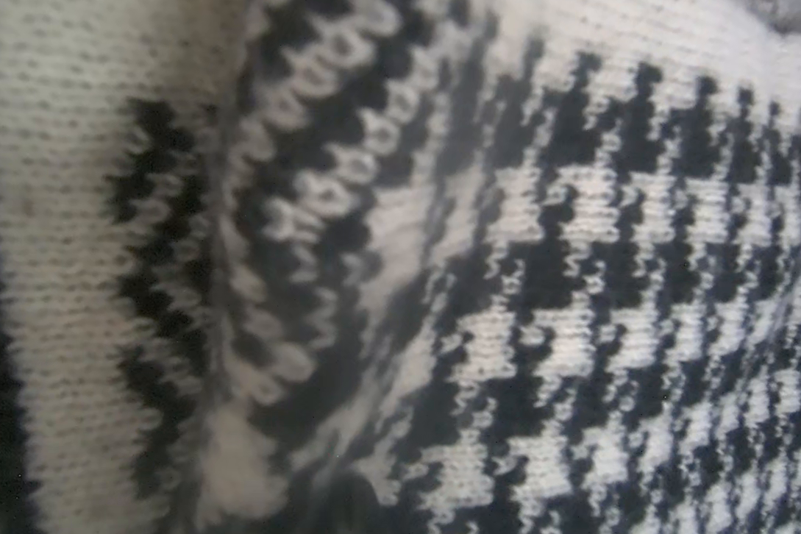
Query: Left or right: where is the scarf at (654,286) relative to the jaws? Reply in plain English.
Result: To center on the scarf at (654,286), the arm must translate right.
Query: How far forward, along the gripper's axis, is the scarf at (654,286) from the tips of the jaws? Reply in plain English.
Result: Counting only the direction the gripper points, the scarf at (654,286) is ahead of the jaw tips by 1.5 in.
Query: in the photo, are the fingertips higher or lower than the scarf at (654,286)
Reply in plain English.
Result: The fingertips are lower in the photo.
